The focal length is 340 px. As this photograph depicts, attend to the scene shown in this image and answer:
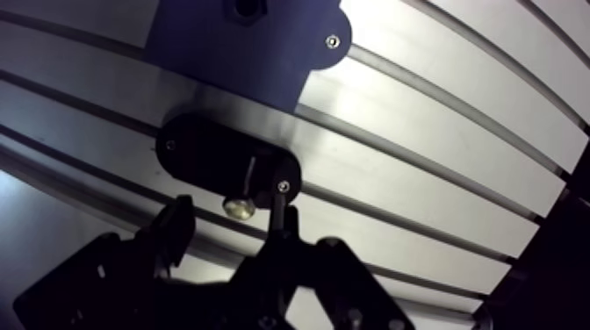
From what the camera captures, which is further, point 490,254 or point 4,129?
point 490,254

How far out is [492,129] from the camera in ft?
0.742

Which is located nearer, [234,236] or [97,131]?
[97,131]

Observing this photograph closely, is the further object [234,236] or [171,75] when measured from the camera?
[234,236]

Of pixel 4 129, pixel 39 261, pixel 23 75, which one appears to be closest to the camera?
pixel 23 75

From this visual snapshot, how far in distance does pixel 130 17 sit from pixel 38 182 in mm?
162

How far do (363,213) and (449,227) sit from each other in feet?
0.253

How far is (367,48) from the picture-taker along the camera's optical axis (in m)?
0.200

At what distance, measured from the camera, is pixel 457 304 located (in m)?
0.296

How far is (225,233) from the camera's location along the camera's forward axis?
0.257 meters

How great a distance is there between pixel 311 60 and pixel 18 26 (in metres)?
0.239

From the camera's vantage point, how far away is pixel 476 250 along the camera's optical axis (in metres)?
0.272

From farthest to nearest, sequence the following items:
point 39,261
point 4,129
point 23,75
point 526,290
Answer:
1. point 526,290
2. point 39,261
3. point 4,129
4. point 23,75

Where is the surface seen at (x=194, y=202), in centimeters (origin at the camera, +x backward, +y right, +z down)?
(-24.4, -7.2, 2.1)

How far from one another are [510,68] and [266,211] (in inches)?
8.56

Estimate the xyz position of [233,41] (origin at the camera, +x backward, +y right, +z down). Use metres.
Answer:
(-0.133, -0.025, -0.056)

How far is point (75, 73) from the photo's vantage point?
7.93 inches

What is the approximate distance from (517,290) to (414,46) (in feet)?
6.836

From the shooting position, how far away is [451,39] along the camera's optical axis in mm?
195

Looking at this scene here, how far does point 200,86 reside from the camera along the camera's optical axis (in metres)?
0.210

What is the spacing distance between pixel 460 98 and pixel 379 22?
79mm

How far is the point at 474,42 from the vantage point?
0.200m

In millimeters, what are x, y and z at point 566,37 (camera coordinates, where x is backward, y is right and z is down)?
(-191, 228, -113)
